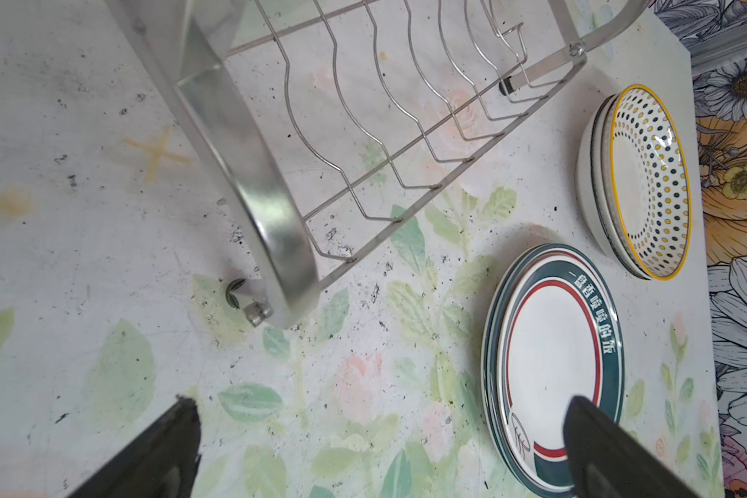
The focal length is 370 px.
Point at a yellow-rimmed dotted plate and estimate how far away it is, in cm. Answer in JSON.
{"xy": [648, 198], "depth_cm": 46.6}
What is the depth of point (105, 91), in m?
0.19
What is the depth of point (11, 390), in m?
0.16
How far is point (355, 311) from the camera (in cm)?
25.5
